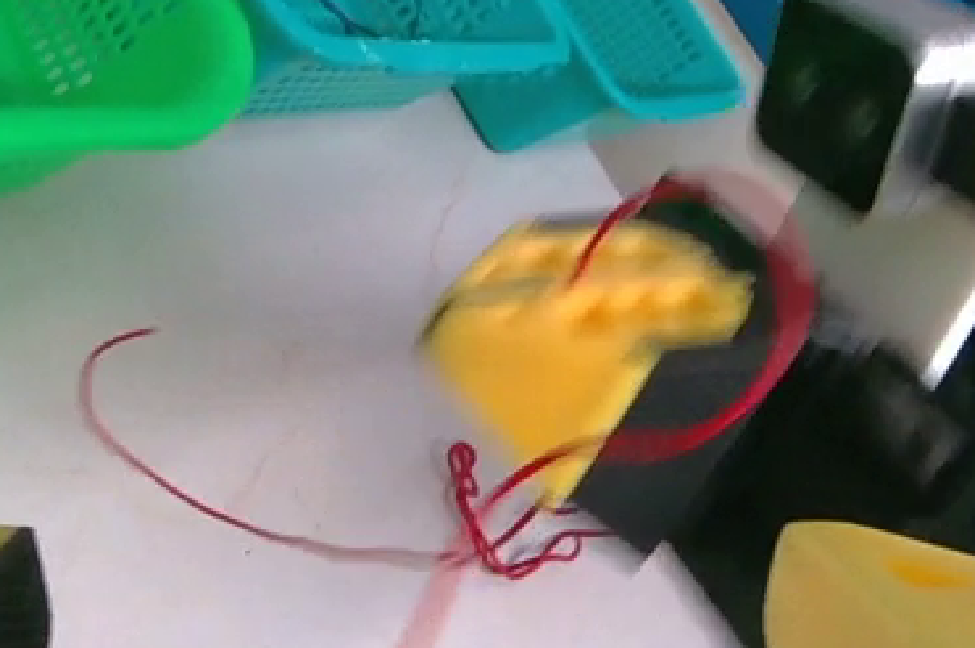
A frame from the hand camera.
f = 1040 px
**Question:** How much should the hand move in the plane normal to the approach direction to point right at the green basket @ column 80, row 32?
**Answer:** Left by 12.6 cm; down by 4.9 cm

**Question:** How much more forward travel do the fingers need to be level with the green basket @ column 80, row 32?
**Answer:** 32.6 cm

